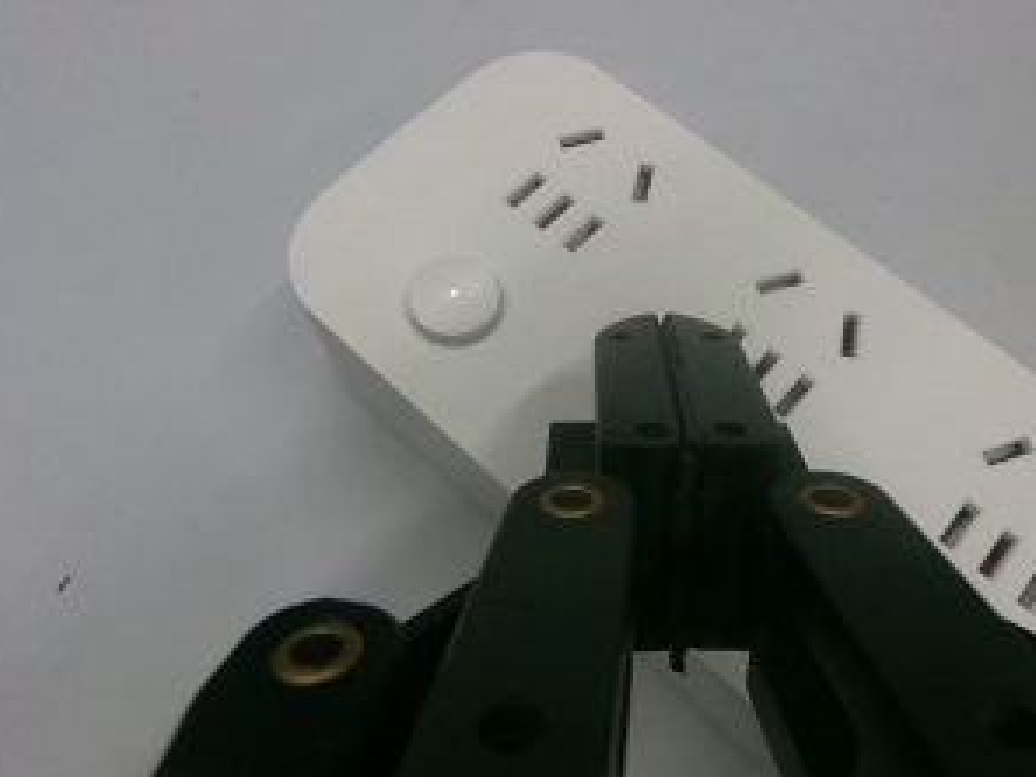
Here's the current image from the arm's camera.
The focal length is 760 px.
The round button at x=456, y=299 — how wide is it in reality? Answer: 0.014 meters
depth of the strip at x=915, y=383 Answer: 0.116 meters
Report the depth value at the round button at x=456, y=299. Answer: 0.116 meters
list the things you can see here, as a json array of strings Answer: ["white power strip", "black gripper", "pale grey surface"]
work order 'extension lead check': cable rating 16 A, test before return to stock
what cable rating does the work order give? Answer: 16 A
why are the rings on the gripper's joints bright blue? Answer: they're not blue, they're brass coloured
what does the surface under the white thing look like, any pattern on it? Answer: it's a plain pale grey surface with no real pattern, just a small dark speck off to the left.
